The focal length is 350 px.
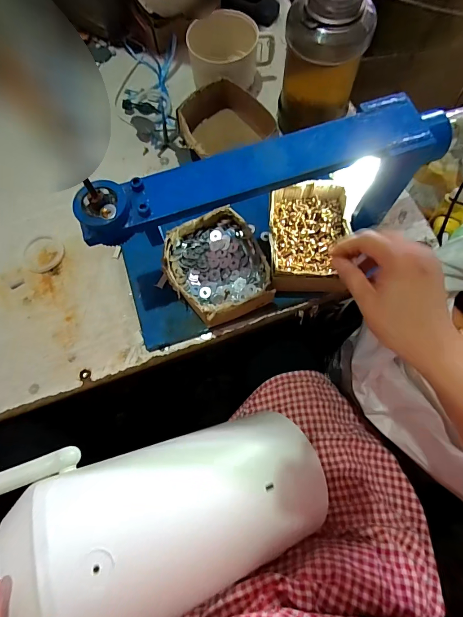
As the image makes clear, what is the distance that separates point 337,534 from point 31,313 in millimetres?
492

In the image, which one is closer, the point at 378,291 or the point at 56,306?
the point at 378,291

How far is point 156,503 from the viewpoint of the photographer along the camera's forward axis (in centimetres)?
33.2

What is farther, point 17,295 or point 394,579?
point 17,295

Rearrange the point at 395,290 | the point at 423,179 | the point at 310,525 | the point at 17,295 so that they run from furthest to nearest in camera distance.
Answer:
the point at 423,179, the point at 17,295, the point at 310,525, the point at 395,290

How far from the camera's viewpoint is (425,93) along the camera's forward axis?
36.20 inches

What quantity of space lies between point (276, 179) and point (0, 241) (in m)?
0.439

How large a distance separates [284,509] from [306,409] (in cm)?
17.2

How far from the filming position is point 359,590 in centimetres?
36.4

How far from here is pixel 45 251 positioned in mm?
513

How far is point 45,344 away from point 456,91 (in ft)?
3.553

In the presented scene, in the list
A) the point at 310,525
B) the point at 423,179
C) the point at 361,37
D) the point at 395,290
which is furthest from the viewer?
the point at 423,179

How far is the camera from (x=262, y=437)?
1.289 feet

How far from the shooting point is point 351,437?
1.657ft

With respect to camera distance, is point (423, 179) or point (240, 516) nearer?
point (240, 516)

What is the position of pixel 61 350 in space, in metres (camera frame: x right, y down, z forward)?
(-0.227, 0.056, 0.468)

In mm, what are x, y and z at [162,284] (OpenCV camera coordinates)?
(-93, -32, 472)

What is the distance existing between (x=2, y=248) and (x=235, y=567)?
0.519m

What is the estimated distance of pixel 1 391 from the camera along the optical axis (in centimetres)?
45.9

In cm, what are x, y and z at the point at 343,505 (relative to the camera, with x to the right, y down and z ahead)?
(14.2, 25.1, 45.6)

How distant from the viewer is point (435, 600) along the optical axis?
0.393m

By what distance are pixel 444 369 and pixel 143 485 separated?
0.956 feet

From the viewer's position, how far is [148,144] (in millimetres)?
564
